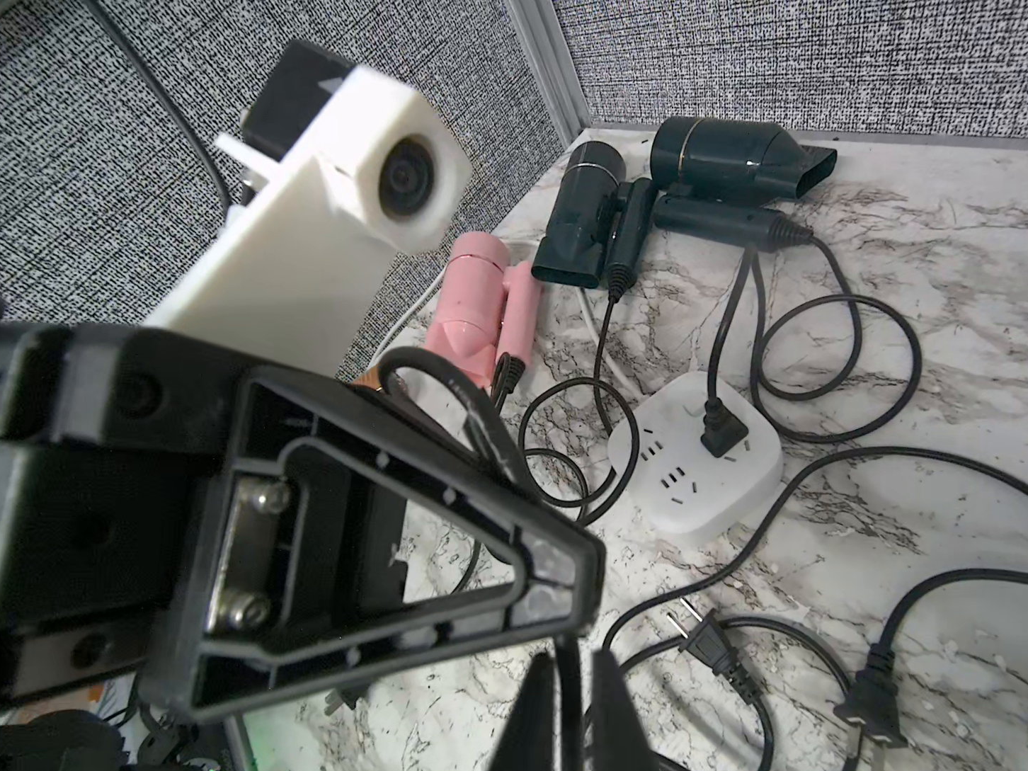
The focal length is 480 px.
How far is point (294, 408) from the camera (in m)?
0.099
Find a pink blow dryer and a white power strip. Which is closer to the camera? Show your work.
Pink blow dryer: at (480, 331), depth ≈ 46.2 cm
White power strip: at (692, 490), depth ≈ 30.8 cm
Compare the depths: 30.8 < 46.2
Closer: white power strip
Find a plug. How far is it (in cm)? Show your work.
Location: (867, 712)
Endpoints: (836, 716), (897, 706)
Apparent size = √((897 - 836)² + (716 - 706)²) = 62 px
True size ≈ 2.9 cm
Distance from the camera = focal length · true size / apparent size = 480 · 2.9 / 62 = 22.5 cm
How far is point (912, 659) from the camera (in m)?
0.245
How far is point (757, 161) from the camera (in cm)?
41.3
